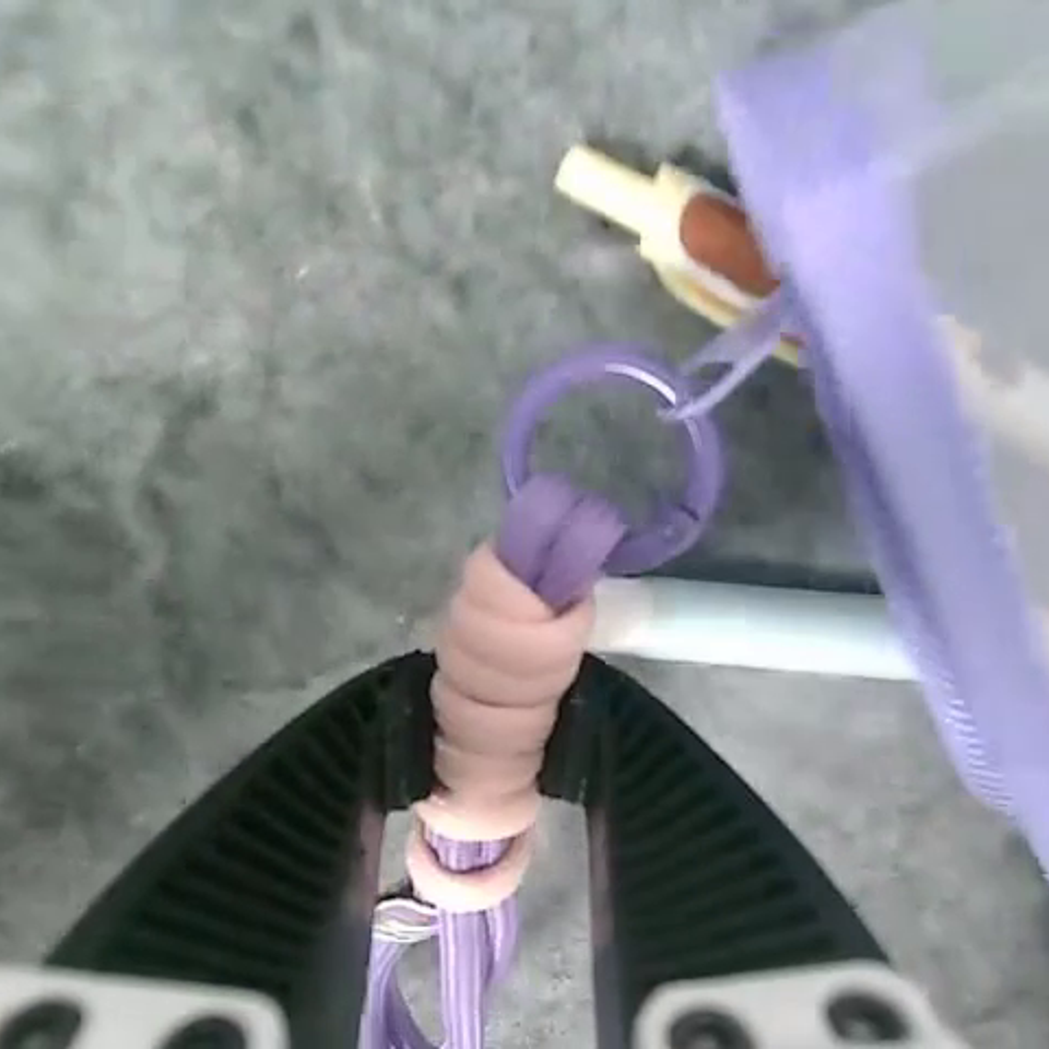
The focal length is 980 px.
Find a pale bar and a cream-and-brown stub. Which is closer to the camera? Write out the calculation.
Pale bar: at (755, 623), depth ≈ 14.4 cm
Cream-and-brown stub: at (678, 219), depth ≈ 11.8 cm
Depths: 11.8 < 14.4
Closer: cream-and-brown stub
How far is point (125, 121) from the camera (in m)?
0.12
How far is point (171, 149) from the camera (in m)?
0.12
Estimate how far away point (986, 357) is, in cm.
13.2
